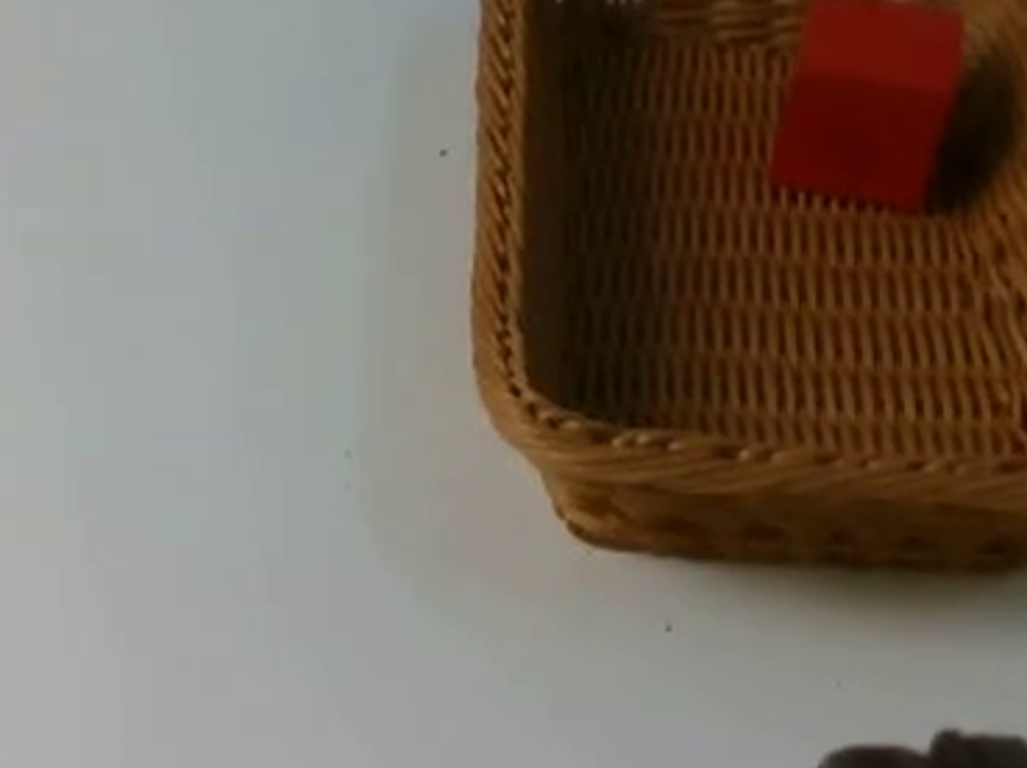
Would you say the red cube at (869, 98) is wider than 7 centimetres? (Y/N)
Answer: N
Please tell me the depth of the red cube at (869, 98) as seen from the camera.
Answer: Looks like 55.6 centimetres.
Need depth of the woven wicker basket at (730, 493) from the camera.
Answer: 45.0 centimetres from the camera.
Report the point-to-point distance between the woven wicker basket at (730, 493) and the red cube at (869, 98).
Answer: It comes to 17.6 centimetres.
